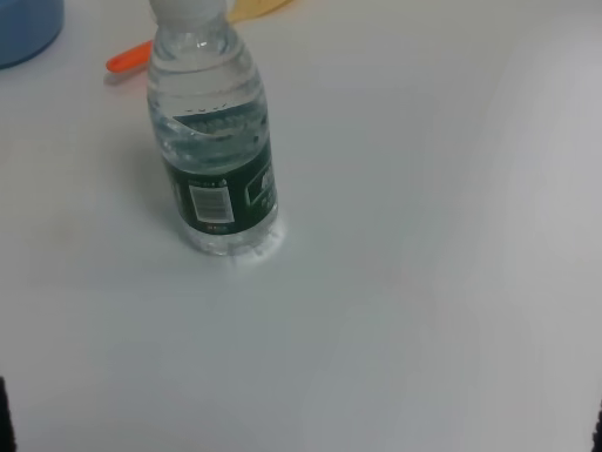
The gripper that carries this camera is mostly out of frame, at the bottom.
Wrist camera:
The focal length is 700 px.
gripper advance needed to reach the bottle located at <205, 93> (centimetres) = 23.7
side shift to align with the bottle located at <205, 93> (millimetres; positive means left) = +43
